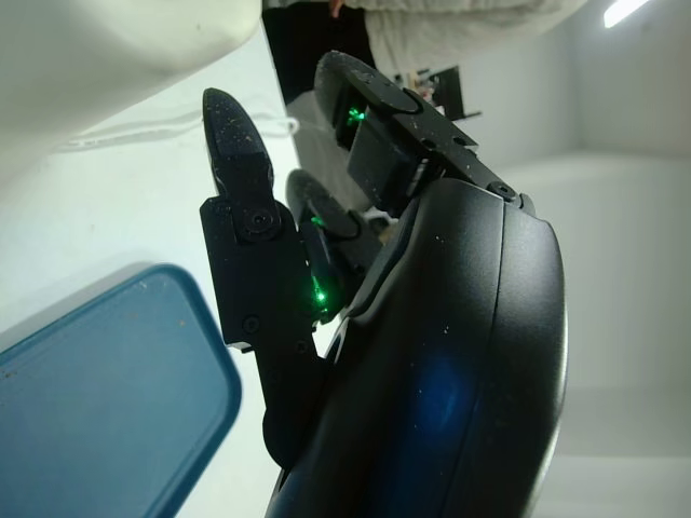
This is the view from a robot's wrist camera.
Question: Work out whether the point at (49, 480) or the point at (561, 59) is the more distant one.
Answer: The point at (561, 59).

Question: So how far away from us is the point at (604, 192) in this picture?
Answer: 2.76 m.

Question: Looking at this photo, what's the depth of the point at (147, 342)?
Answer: 0.24 m.

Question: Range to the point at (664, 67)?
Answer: 2.41 m.

